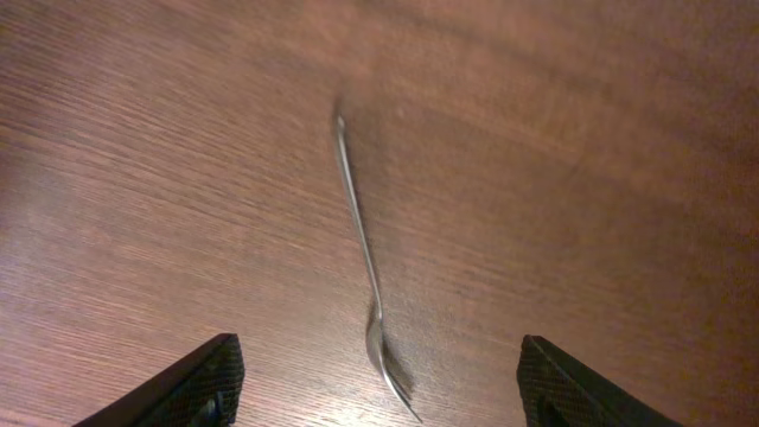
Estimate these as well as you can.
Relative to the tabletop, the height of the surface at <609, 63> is 0 centimetres.
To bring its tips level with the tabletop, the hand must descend 14 centimetres.
